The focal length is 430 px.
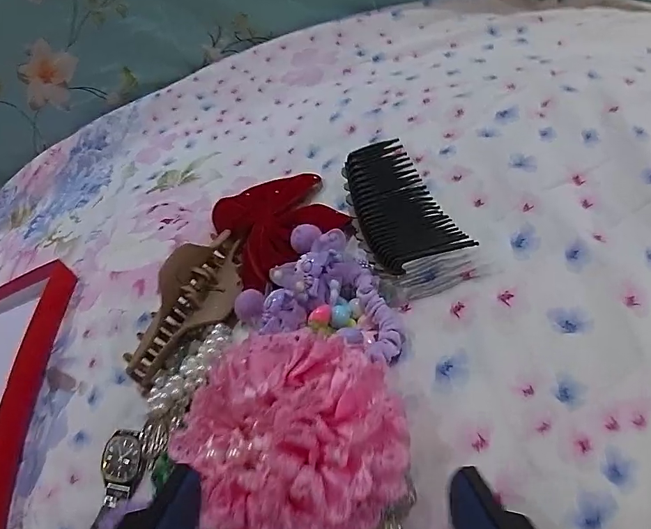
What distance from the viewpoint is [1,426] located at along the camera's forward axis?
221 mm

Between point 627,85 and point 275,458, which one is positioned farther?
point 627,85

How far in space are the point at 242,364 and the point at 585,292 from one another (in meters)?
0.144

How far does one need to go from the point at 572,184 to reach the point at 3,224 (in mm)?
700

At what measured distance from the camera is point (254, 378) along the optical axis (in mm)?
148

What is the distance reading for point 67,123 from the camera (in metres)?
0.504

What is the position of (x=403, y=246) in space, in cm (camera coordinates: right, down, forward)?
(3.7, -0.9, 20.4)

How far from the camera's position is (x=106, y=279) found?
1.034ft

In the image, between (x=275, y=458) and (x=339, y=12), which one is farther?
(x=339, y=12)

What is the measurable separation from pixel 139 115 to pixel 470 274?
0.448 m

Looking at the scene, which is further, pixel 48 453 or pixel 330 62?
pixel 330 62

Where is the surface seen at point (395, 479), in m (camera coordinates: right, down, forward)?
(0.023, 0.067, 0.122)

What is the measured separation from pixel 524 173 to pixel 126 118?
45.3cm

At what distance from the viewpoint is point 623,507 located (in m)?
0.095

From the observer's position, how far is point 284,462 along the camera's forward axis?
122 mm

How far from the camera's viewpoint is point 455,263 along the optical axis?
0.642 ft

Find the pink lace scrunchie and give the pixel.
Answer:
(300, 445)

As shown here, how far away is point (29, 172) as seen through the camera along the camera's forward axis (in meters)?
0.514
